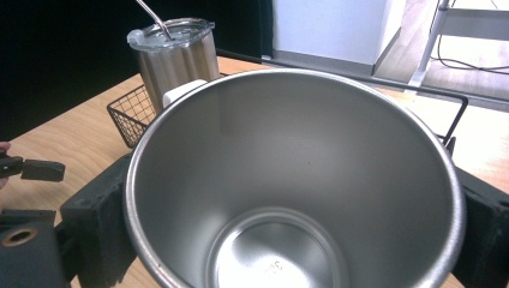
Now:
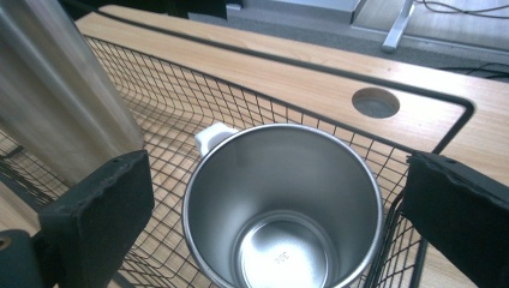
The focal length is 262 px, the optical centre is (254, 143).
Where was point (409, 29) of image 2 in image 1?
[427, 81]
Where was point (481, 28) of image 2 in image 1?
[497, 83]
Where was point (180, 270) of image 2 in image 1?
hidden
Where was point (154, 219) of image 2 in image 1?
hidden
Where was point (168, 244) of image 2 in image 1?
hidden
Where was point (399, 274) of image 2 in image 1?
hidden
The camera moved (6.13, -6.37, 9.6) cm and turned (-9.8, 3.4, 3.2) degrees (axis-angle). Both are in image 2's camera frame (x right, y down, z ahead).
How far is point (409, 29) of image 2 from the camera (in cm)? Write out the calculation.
Same point in image 1: (427, 81)
Lens distortion: small
Corrected for the turn = (427, 81) rotated by (9.8, -3.4, -3.2) degrees = (410, 25)
Disparity in y = 25 - 29 = -4 px, too small to triangulate
Depth ≈ 156.1 cm
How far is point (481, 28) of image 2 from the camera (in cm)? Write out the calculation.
Same point in image 1: (497, 83)
Lens distortion: small
Corrected for the turn = (497, 83) rotated by (9.8, -3.4, -3.2) degrees = (478, 25)
Disparity in x = 478 - 481 = -3 px, too small to triangulate
Depth ≈ 149.9 cm
